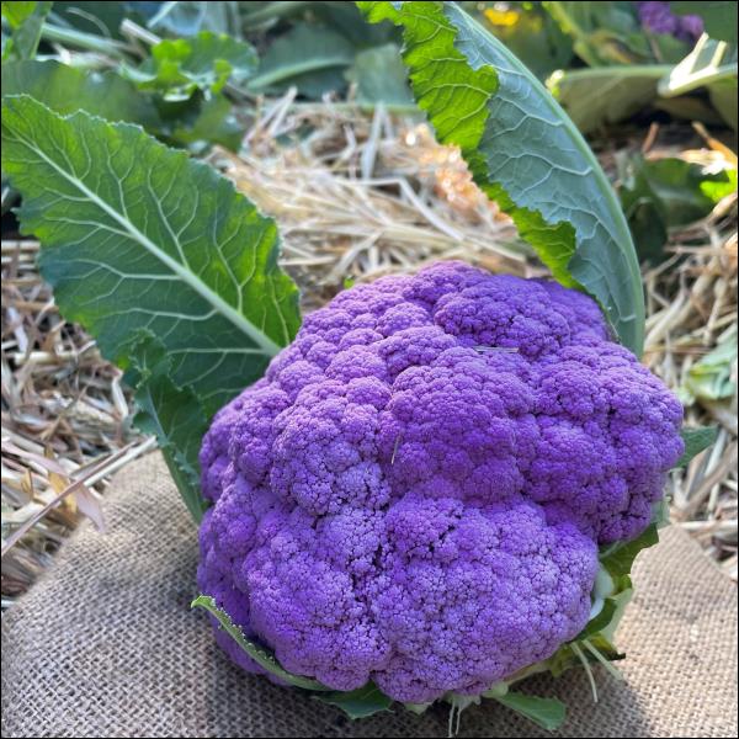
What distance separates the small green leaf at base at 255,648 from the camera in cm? 53.0 cm.
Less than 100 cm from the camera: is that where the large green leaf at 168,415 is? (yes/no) Yes.
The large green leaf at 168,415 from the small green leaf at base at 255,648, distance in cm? 10.8 cm.
